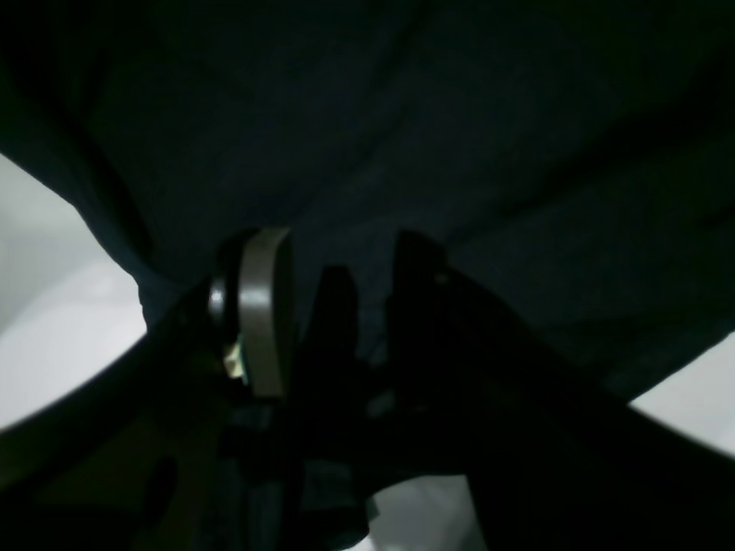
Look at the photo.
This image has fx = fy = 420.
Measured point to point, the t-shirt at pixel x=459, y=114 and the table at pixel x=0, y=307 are 10.6 in apart.
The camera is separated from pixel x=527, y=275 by 8.4 in.
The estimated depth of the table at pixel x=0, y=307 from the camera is 8.7 in.
